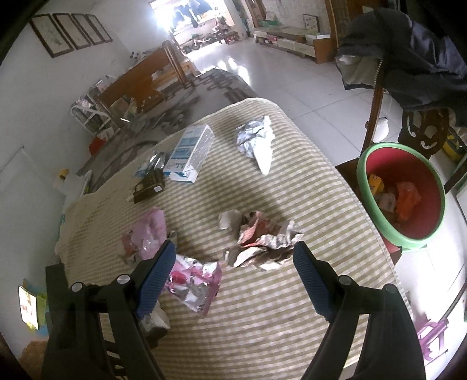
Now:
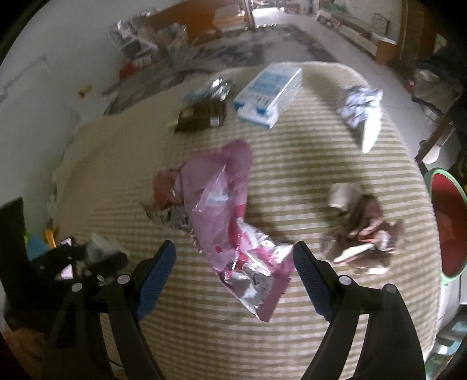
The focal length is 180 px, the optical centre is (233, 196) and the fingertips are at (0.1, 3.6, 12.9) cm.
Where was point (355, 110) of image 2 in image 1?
[244, 146]
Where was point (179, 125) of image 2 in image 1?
[135, 197]
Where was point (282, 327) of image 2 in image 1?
[225, 322]
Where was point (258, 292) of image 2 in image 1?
[199, 297]
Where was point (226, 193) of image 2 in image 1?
[155, 238]
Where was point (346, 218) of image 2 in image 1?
[234, 234]
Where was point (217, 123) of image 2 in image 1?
[160, 189]
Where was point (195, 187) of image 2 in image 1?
[140, 239]
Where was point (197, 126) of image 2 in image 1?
[148, 194]
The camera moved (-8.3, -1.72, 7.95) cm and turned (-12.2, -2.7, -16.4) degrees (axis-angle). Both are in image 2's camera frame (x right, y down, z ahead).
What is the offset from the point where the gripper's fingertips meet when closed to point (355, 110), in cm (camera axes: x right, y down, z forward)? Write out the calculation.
Match in image 1: (244, 146)
Lens distortion: too large to triangulate
Estimated depth ~ 15.1 cm
Right of the camera ~ 13.8 cm
Down from the camera ~ -9.7 cm
Offset = (right, down, depth) - fingertips = (13.8, -9.7, 15.1) - (0.1, 3.6, 12.9) = (13.7, -13.3, 2.2) cm
Is that point where the fingertips would close? no
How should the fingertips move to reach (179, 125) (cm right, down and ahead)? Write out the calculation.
Match in image 1: (135, 197)
Lens distortion: too large to triangulate
Estimated depth ~ 22.4 cm
Right of the camera ~ -7.5 cm
Down from the camera ~ -9.7 cm
Offset = (right, down, depth) - fingertips = (-7.5, -9.7, 22.4) - (0.1, 3.6, 12.9) = (-7.6, -13.3, 9.5) cm
Is that point where the fingertips would close? no
